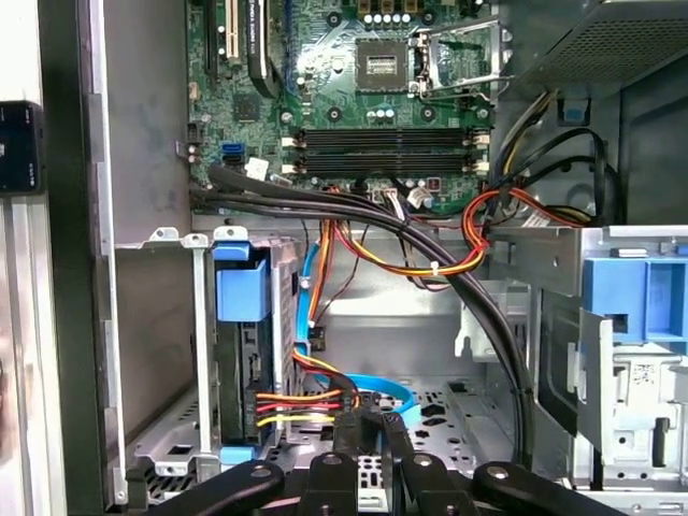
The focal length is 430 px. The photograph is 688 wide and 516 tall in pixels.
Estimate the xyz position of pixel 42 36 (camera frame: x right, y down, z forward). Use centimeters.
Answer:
(-13.8, -10.3, 19.2)

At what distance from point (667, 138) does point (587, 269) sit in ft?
0.554

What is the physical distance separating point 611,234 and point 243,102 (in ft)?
0.920

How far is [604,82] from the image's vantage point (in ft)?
0.998

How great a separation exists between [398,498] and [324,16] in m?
0.348

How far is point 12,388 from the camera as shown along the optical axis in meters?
0.392

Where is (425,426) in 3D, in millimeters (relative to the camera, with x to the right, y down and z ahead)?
(57, 115, 298)

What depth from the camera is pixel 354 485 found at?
0.099 meters

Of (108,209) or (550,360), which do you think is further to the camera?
(550,360)

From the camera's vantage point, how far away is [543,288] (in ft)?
0.794

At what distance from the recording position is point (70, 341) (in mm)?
201

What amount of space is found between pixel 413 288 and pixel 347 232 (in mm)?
106

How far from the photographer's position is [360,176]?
339mm

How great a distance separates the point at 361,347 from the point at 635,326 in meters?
0.221

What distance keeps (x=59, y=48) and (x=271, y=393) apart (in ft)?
0.639

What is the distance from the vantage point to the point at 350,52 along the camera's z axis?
1.116 feet

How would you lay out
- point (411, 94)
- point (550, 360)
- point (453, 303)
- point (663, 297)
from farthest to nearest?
point (453, 303) → point (411, 94) → point (550, 360) → point (663, 297)

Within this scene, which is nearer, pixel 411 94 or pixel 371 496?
pixel 371 496

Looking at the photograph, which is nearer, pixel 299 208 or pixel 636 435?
pixel 636 435

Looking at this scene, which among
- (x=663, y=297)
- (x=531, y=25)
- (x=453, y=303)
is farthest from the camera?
(x=453, y=303)

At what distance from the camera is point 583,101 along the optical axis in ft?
1.124

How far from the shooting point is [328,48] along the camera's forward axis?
0.341 metres

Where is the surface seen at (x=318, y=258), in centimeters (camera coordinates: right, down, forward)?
(-1.9, -0.3, 31.4)
